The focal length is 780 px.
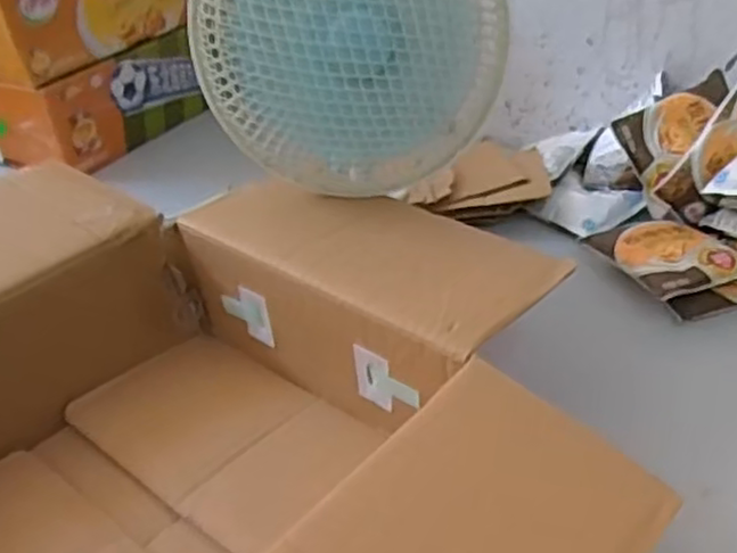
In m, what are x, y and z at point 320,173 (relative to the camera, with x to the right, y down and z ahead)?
(-0.033, -0.075, 0.608)

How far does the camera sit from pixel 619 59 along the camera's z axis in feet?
2.61

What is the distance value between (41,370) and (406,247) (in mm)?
263

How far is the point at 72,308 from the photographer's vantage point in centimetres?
55.1

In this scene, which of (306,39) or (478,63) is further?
(478,63)

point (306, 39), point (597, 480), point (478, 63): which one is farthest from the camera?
point (478, 63)

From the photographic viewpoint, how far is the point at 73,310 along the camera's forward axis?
21.74 inches

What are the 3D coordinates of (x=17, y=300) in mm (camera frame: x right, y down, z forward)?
(-222, 19, 519)

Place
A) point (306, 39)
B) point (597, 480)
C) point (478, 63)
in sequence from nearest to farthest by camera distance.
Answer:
point (597, 480)
point (306, 39)
point (478, 63)

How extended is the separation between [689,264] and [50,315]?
1.575 feet

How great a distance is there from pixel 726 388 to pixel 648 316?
3.62 inches

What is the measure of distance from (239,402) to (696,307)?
0.37m

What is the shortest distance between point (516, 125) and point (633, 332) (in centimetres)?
37.3

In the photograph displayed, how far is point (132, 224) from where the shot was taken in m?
0.58

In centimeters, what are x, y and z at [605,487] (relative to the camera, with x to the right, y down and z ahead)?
(11.6, 10.4, 36.0)

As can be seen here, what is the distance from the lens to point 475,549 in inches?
13.04

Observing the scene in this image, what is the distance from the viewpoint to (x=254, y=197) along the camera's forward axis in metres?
0.62

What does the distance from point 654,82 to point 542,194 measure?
0.18 metres

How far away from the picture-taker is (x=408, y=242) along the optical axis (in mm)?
537

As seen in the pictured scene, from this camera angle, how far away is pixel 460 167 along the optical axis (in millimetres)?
770

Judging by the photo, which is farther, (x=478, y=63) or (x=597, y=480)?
(x=478, y=63)

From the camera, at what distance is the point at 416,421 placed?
15.30 inches
